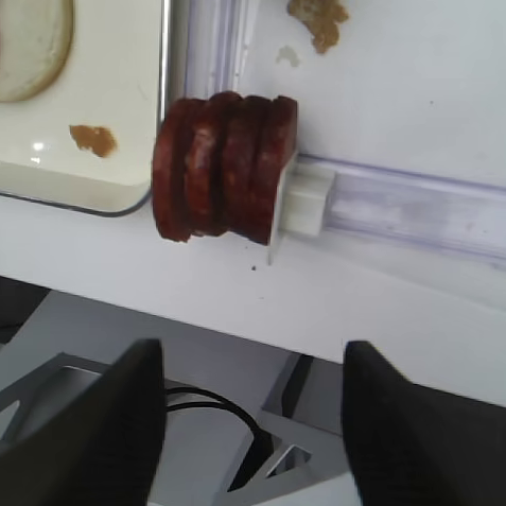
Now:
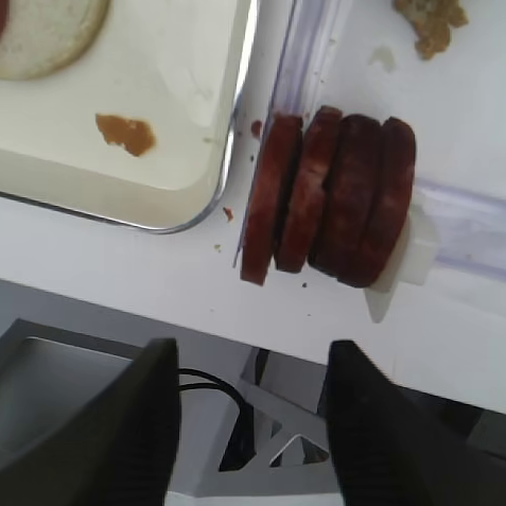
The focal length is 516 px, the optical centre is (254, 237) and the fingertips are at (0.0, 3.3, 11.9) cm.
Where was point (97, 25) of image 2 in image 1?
[64, 52]
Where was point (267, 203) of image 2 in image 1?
[165, 162]
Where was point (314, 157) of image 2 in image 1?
[199, 122]
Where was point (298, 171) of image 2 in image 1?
[194, 138]
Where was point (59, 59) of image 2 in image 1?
[36, 81]
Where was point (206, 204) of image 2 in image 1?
[148, 187]
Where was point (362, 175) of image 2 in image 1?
[244, 137]
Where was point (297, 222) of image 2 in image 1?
[191, 177]
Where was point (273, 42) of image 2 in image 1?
[201, 52]
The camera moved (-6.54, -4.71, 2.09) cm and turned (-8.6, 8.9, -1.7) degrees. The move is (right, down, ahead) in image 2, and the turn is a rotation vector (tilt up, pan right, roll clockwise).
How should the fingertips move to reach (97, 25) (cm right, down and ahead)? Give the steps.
In image 1: (64, 52)
Lens distortion: small
Corrected for the turn = (64, 52) rotated by (8.6, -8.9, 1.7) degrees = (-44, -68)
Parallax in x = -44 - 97 = -141 px
Pixels from centre = -44 - 254 = -298 px
Depth = (focal length × move right - pixels from centre × move ahead) / parallax = (516 × (-6.54) - (-298) × 2.09) / (-141) = (-3374.64 - (-622.82)) / (-141) = -2751.82 / (-141) = 19.5 cm
Right of the camera = (x - centre x) × depth / focal length = (97 - 254) × 19.5 / 516 = -5.9 cm
Down from the camera = (y - centre y) × depth / focal length = (25 - 237) × 19.5 / 516 = -8.0 cm
Offset = (right, down, depth) - fingertips = (-5.9, -8.0, 19.5) - (0.0, 3.3, 11.9) = (-5.9, -11.3, 7.6) cm
Would the fingertips close on that exact spot? no
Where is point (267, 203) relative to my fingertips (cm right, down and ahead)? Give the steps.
In image 1: (165, 162)
Lens distortion: small
Corrected for the turn = (165, 162) rotated by (8.6, -8.9, 1.7) degrees = (78, 71)
Parallax in x = 78 - 267 = -189 px
Pixels from centre = 78 - 254 = -176 px
Depth = (focal length × move right - pixels from centre × move ahead) / parallax = (516 × (-6.54) - (-176) × 2.09) / (-189) = (-3374.64 - (-367.84)) / (-189) = -3006.8 / (-189) = 15.9 cm
Right of the camera = (x - centre x) × depth / focal length = (267 - 254) × 15.9 / 516 = 0.4 cm
Down from the camera = (y - centre y) × depth / focal length = (203 - 237) × 15.9 / 516 = -1.0 cm
Offset = (right, down, depth) - fingertips = (0.4, -1.0, 15.9) - (0.0, 3.3, 11.9) = (0.4, -4.3, 4.0) cm
Would the fingertips close on that exact spot? no
